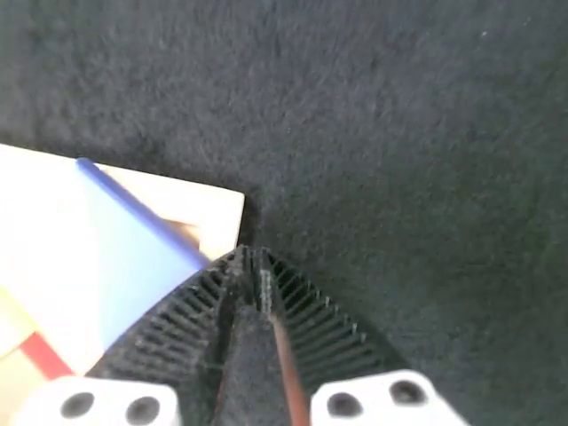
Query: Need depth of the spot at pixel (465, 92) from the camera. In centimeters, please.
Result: roughly 11.7 cm
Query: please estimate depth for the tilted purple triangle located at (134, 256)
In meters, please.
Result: roughly 0.125 m
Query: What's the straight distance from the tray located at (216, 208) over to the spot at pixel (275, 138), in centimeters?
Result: roughly 2.8 cm
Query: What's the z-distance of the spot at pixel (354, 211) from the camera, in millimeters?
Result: roughly 126 mm
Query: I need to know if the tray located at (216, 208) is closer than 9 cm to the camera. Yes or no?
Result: no
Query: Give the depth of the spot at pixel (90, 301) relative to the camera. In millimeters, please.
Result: roughly 130 mm
